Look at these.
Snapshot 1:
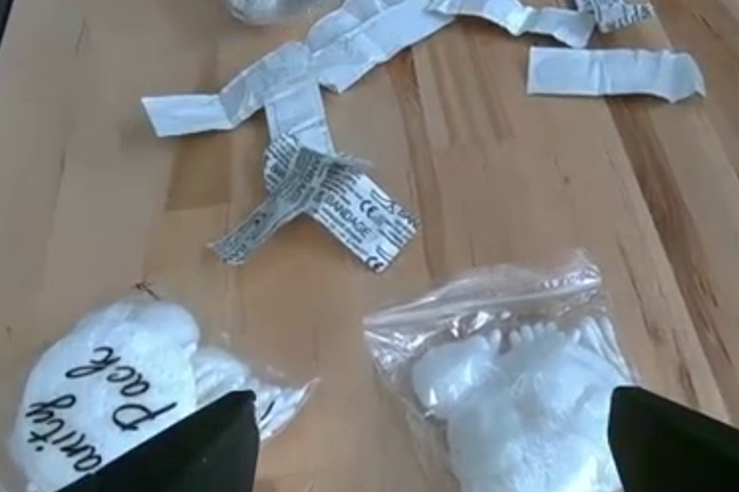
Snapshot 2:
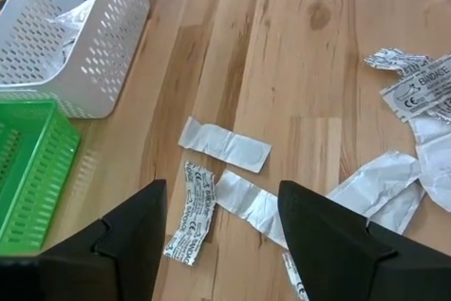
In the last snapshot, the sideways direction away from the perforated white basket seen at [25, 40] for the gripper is right.
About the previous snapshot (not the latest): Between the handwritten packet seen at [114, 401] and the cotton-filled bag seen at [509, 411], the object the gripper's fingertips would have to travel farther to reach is the handwritten packet.
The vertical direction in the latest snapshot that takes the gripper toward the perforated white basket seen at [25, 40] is up.
